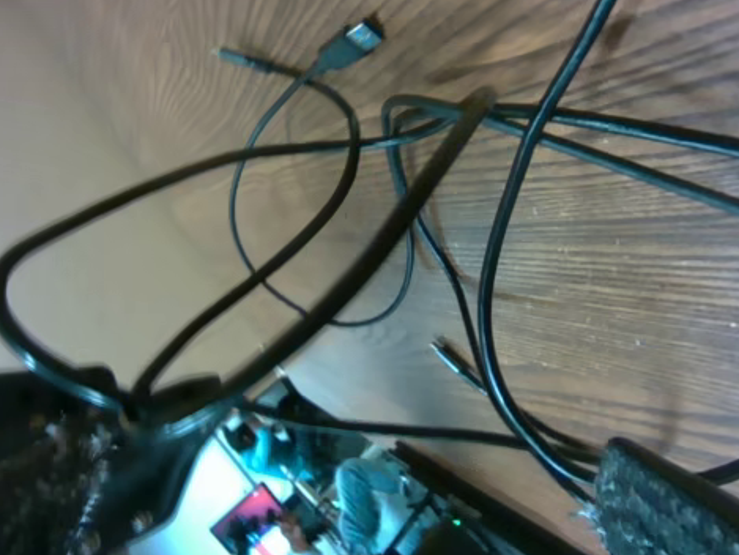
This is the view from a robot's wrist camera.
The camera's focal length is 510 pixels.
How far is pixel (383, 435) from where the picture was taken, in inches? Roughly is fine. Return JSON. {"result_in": 24}
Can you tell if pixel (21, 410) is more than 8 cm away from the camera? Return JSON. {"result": true}
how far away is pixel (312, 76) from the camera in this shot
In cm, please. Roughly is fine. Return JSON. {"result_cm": 28}
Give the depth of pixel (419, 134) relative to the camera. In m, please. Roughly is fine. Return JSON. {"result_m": 0.24}
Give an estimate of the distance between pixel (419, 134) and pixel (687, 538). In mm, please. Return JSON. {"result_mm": 197}
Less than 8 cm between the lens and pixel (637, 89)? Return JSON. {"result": false}
